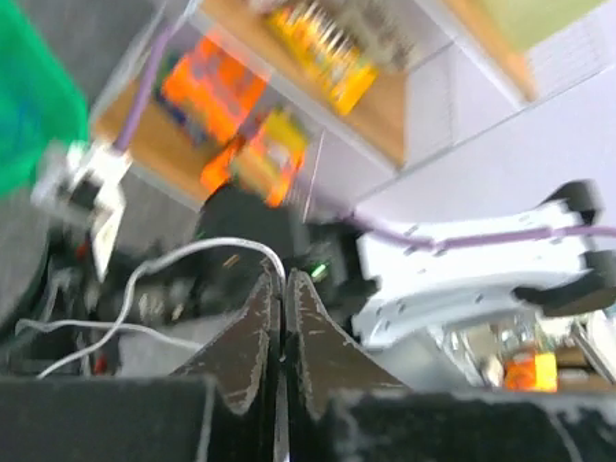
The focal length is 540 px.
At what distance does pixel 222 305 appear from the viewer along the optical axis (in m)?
0.37

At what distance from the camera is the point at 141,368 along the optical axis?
0.59 meters

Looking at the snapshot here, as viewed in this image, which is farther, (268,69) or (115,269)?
(268,69)

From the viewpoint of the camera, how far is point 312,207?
902 millimetres

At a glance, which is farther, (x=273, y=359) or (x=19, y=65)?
(x=19, y=65)

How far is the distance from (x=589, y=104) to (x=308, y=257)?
1.795 ft

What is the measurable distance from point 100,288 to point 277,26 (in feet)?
1.11

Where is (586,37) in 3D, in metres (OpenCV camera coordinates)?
(0.270, -0.188, 0.520)

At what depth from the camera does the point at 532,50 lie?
22.01 inches

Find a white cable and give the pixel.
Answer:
(187, 250)

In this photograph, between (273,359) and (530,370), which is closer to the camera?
(273,359)

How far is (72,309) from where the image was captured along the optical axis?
0.33 meters

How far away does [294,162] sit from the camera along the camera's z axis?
0.73m

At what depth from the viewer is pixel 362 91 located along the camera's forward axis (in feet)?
1.92

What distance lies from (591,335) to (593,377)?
0.396 ft

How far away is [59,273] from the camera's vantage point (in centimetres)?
33.4

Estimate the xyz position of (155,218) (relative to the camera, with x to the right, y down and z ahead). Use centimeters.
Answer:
(-19.2, -1.6, 67.2)

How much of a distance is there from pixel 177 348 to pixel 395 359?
40.3 cm
